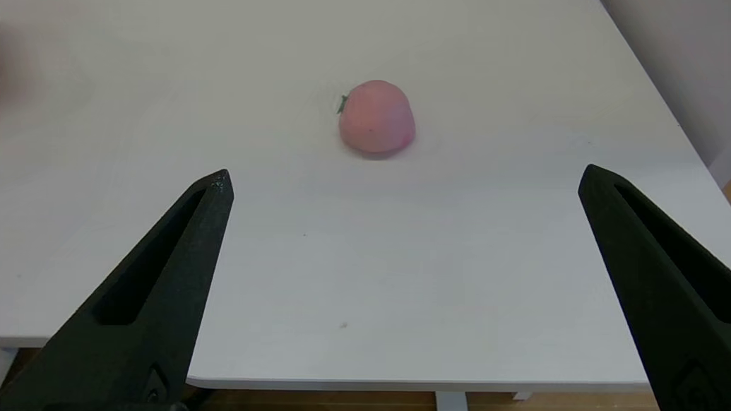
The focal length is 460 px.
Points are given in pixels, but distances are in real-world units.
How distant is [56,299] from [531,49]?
0.516 metres

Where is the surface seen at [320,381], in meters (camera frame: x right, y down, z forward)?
(-0.028, 0.111, 0.288)

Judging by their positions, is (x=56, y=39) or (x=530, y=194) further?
(x=56, y=39)

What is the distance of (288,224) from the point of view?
0.365m

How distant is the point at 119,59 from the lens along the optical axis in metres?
0.510

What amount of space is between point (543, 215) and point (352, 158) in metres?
0.169

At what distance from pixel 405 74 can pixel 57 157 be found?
13.67 inches

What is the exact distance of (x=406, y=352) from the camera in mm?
298

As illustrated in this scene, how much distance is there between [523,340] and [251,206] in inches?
9.02

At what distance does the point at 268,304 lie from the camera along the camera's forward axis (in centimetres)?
32.0

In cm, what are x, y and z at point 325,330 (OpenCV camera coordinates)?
(-2.7, 8.4, 30.8)

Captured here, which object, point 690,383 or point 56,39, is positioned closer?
point 690,383

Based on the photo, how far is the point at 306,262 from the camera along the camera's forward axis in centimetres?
34.2

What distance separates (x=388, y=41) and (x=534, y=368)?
0.388 m

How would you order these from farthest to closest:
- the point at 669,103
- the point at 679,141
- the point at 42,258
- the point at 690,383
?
the point at 669,103 > the point at 679,141 > the point at 42,258 > the point at 690,383

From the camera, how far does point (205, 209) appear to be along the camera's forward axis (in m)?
0.103

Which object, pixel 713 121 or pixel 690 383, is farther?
pixel 713 121

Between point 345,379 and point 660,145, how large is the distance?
1.158 feet

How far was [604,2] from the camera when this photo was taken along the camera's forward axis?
2.065 feet

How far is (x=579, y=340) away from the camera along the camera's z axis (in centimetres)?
30.2

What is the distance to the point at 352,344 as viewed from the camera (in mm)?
301

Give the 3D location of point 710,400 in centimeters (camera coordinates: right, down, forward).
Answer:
(5.6, 3.1, 7.4)

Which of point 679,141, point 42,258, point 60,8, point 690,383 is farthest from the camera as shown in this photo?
point 60,8
